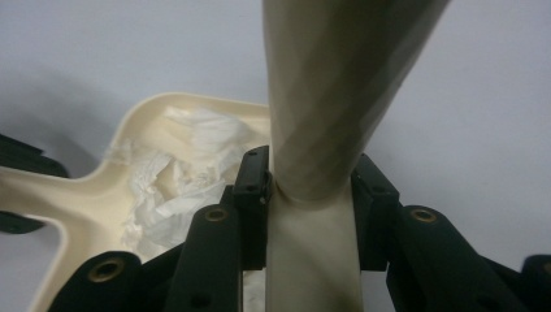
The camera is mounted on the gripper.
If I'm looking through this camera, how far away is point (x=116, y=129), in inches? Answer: The camera is 8.6 inches from point (x=116, y=129).
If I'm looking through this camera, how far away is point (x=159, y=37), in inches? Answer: The camera is 10.2 inches from point (x=159, y=37).
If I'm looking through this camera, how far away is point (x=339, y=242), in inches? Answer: The camera is 3.1 inches from point (x=339, y=242).
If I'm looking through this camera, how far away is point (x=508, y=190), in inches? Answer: The camera is 6.7 inches from point (x=508, y=190).
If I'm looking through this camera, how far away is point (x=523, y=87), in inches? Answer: The camera is 7.9 inches from point (x=523, y=87).
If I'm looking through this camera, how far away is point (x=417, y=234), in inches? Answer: The camera is 2.6 inches from point (x=417, y=234).
